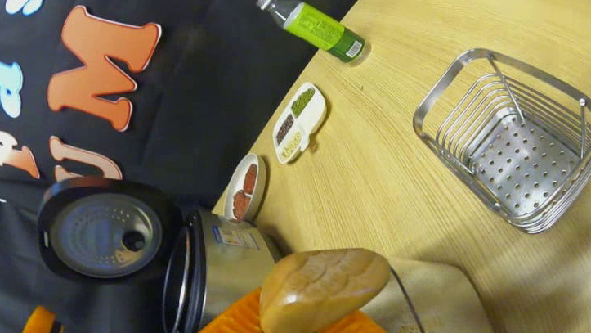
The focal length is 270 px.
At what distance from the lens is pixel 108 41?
0.483 metres

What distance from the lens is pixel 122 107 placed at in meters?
0.630

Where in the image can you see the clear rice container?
(448,312)

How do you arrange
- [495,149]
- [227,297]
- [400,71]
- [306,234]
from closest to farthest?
[495,149]
[227,297]
[400,71]
[306,234]

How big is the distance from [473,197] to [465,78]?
143 millimetres

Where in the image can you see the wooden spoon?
(324,292)

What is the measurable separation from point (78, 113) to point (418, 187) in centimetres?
89.4

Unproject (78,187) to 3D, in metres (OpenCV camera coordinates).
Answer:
(-0.288, 0.032, 0.261)

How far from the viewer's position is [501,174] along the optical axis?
0.160 meters

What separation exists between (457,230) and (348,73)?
0.360 meters

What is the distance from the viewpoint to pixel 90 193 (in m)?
0.280

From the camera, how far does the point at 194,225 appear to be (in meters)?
0.320

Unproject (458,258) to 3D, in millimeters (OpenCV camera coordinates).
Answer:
(135, 86, 174)

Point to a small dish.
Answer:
(245, 187)

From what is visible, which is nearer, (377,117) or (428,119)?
(428,119)

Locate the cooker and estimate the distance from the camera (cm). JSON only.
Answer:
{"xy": [215, 272], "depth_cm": 24.9}

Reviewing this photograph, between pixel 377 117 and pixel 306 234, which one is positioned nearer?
pixel 377 117

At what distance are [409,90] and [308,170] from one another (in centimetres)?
22.6

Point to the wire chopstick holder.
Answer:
(509,141)

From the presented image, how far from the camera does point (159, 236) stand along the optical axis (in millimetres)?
395

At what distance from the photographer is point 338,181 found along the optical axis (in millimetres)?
367

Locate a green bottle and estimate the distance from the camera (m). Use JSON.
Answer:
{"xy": [317, 28], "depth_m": 0.352}

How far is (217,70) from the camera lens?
63.1 cm
